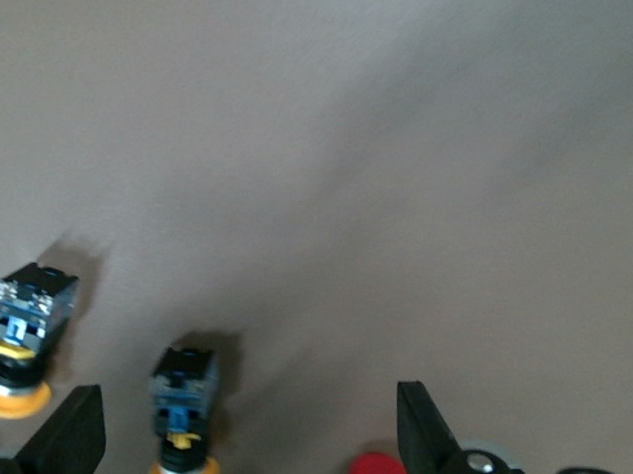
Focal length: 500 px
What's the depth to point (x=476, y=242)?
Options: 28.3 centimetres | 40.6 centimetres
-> 28.3 centimetres
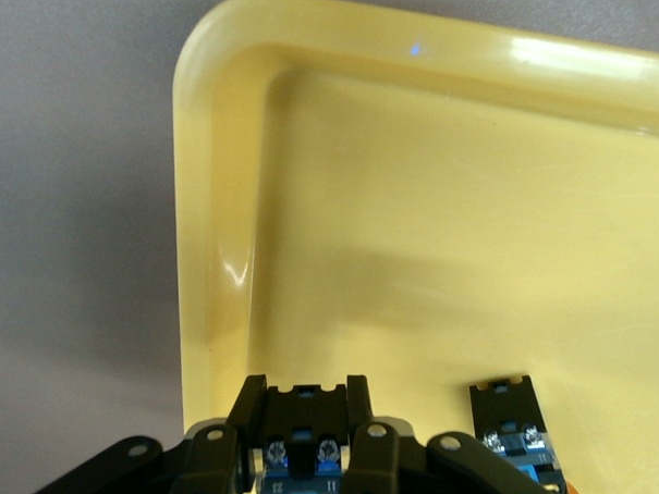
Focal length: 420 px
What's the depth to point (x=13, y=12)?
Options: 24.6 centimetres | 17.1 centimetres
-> 17.1 centimetres
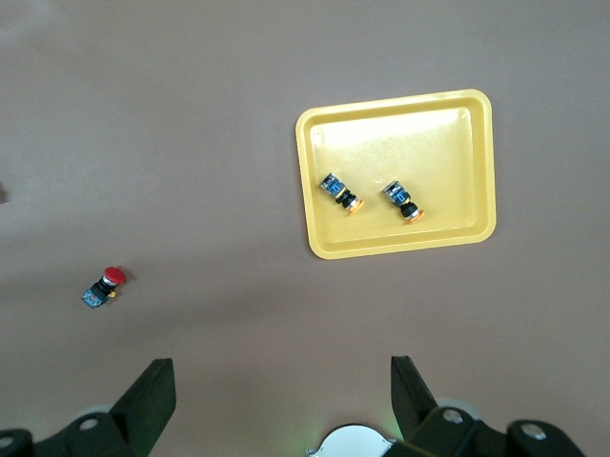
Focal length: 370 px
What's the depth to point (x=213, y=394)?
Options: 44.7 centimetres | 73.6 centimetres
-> 73.6 centimetres
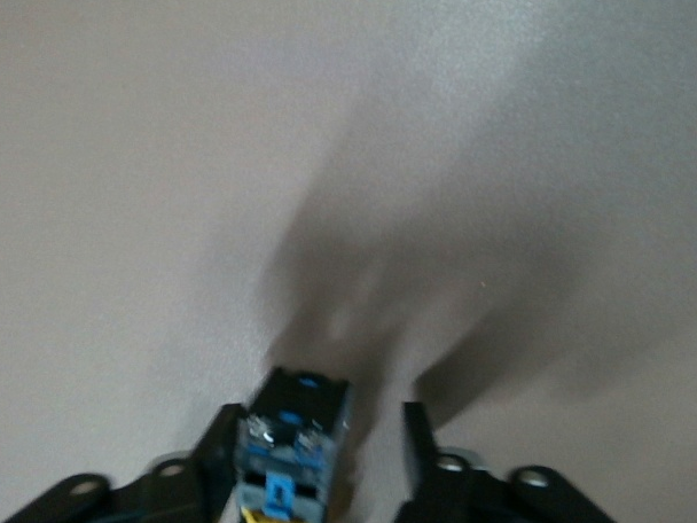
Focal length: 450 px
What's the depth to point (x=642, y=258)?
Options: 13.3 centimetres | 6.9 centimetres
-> 13.3 centimetres
